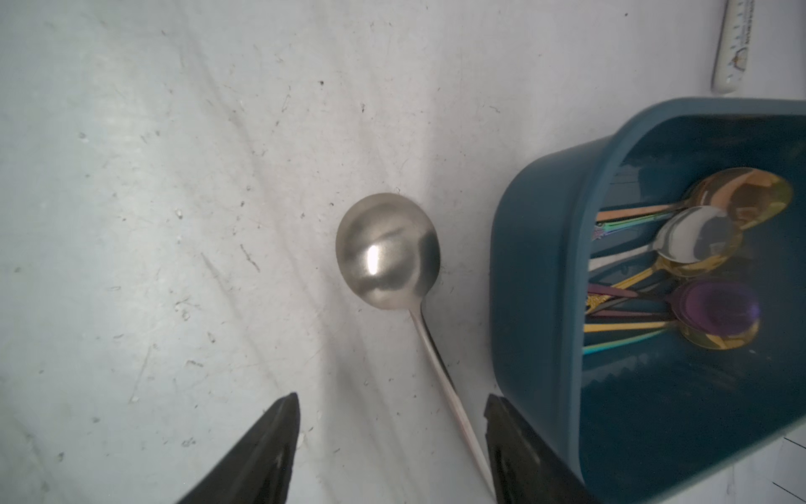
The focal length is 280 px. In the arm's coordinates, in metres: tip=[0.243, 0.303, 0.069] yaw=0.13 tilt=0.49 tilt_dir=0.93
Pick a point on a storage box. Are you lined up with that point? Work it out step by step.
Storage box: pixel (537, 271)
Where the gripper would land: (357, 344)
Error right in the picture ≈ 0.069 m
Error up in the picture ≈ 0.040 m
Picture right, in the arm's axes = (cos(yaw), sin(yaw)) = (cos(0.13), sin(0.13)) = (0.992, 0.130)
Picture up, in the arm's axes = (-sin(yaw), cos(yaw)) = (-0.130, 0.992)
Move = error right × picture right + error up × picture up = 0.069 × (0.992, 0.130) + 0.040 × (-0.130, 0.992) = (0.063, 0.049) m
Target = tip + move = (0.243, 0.303) + (0.063, 0.049) = (0.306, 0.352) m
Length of the move = √(0.063² + 0.049²) = 0.080 m
Lined up (within 0.02 m)? 0.080 ≥ 0.02, so no
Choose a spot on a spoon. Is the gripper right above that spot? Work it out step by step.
Spoon: pixel (387, 249)
Where the gripper would land: (357, 344)
Error right in the picture ≈ 0.015 m
Error up in the picture ≈ 0.045 m
Picture right, in the arm's axes = (cos(yaw), sin(yaw)) = (cos(0.13), sin(0.13)) = (0.992, 0.130)
Picture up, in the arm's axes = (-sin(yaw), cos(yaw)) = (-0.130, 0.992)
Move = error right × picture right + error up × picture up = 0.015 × (0.992, 0.130) + 0.045 × (-0.130, 0.992) = (0.009, 0.047) m
Target = tip + move = (0.243, 0.303) + (0.009, 0.047) = (0.252, 0.350) m
Length of the move = √(0.009² + 0.047²) = 0.048 m
Lined up (within 0.02 m)? 0.048 ≥ 0.02, so no
